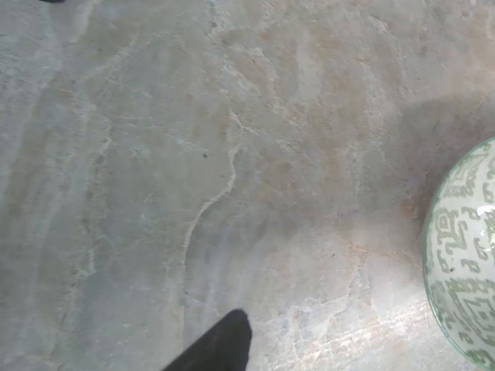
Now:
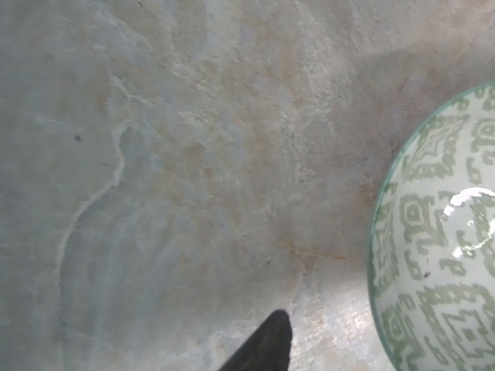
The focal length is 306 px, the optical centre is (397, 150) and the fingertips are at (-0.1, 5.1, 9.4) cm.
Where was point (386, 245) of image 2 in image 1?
[428, 246]
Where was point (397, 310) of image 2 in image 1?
[436, 289]
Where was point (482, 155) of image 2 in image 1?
out of view
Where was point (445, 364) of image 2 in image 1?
[468, 331]
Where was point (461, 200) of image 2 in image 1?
[478, 214]
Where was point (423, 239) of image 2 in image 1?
[449, 242]
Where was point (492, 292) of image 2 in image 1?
out of view
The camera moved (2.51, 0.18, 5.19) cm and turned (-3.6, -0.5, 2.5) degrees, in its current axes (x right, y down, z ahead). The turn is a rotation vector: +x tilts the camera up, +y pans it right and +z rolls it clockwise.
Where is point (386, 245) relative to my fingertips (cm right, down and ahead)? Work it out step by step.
Same point in image 1: (428, 246)
Lens distortion: small
Corrected for the turn = (428, 246) rotated by (3.6, 0.5, -2.5) degrees = (434, 224)
Disparity in x = 434 - 386 = 48 px
Pixels from centre = 434 - 397 = 37 px
Depth = (focal length × move right - pixels from centre × move ahead) / disparity = (306 × 2.51 - 37 × 5.19) / 48 = (768.06 - 192.03) / 48 = 576.03 / 48 = 12.0 cm
Right of the camera ≈ -0.5 cm
Down from the camera ≈ 3.5 cm
From the fingertips = (right, down, depth) - fingertips = (-0.5, 3.5, 12.0) - (-0.1, 5.1, 9.4) = (-0.4, -1.6, 2.6) cm
Would the fingertips close on that exact spot? no
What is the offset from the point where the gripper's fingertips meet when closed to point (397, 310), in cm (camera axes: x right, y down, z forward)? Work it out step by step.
Same point in image 1: (436, 289)
Lens distortion: small
Corrected for the turn = (436, 289) rotated by (3.6, 0.5, -2.5) degrees = (443, 265)
Disparity in x = 443 - 397 = 46 px
Pixels from centre = 443 - 397 = 46 px
Depth = (focal length × move right - pixels from centre × move ahead) / disparity = (306 × 2.51 - 46 × 5.19) / 46 = (768.06 - 238.74) / 46 = 529.32 / 46 = 11.5 cm
Right of the camera ≈ 0.0 cm
Down from the camera ≈ 5.6 cm
From the fingertips = (right, down, depth) - fingertips = (0.0, 5.6, 11.5) - (-0.1, 5.1, 9.4) = (0.1, 0.5, 2.1) cm
Would the fingertips close on that exact spot? no
